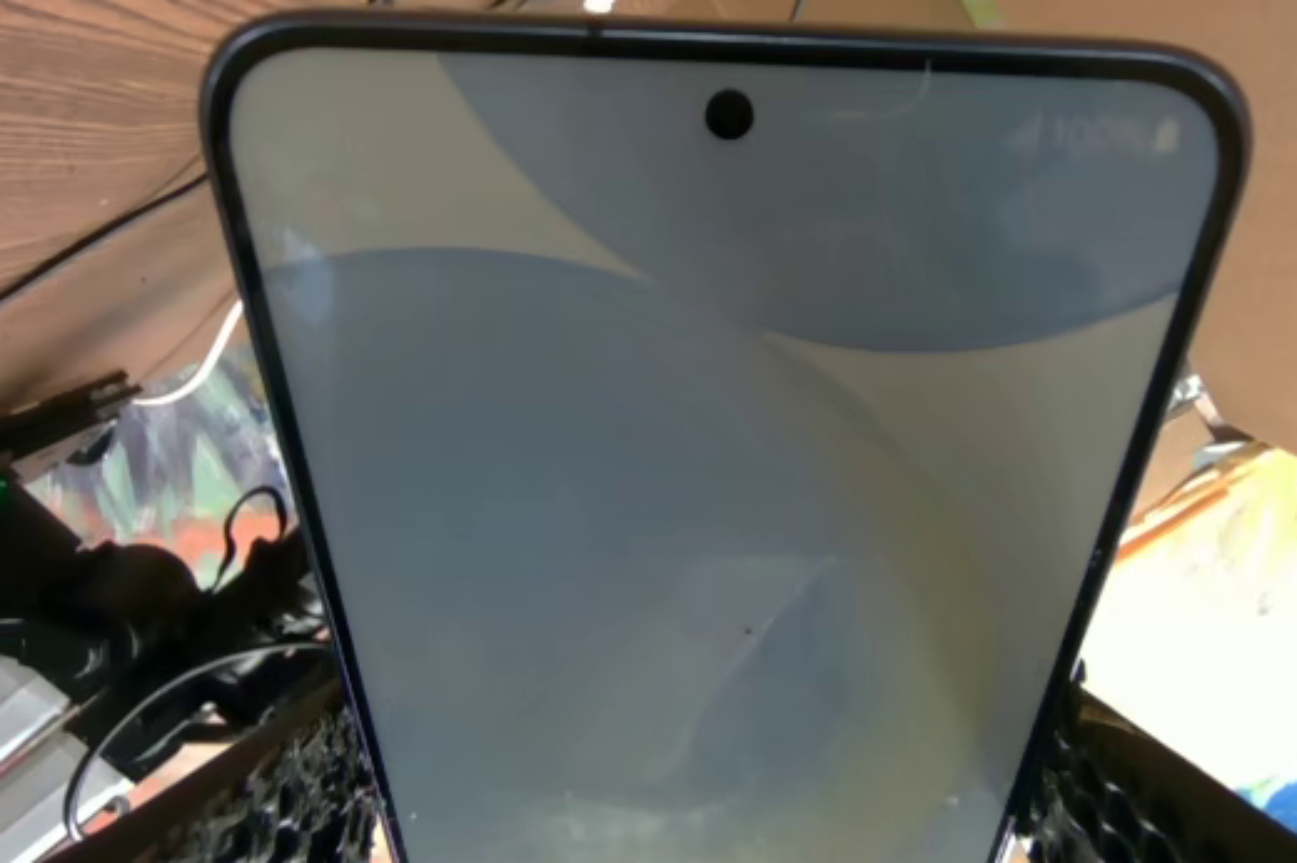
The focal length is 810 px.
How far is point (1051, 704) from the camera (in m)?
0.08
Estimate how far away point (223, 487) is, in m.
1.11
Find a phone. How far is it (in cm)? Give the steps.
Pixel: (724, 300)
Edge pixels: (280, 440), (1140, 466)
Apparent size = √((1140 − 280)² + (466 − 440)²) = 860 px
True size ≈ 7.5 cm
Depth = focal length × true size / apparent size = 810 × 7.5 / 860 = 7.1 cm
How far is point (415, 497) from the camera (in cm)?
7.3
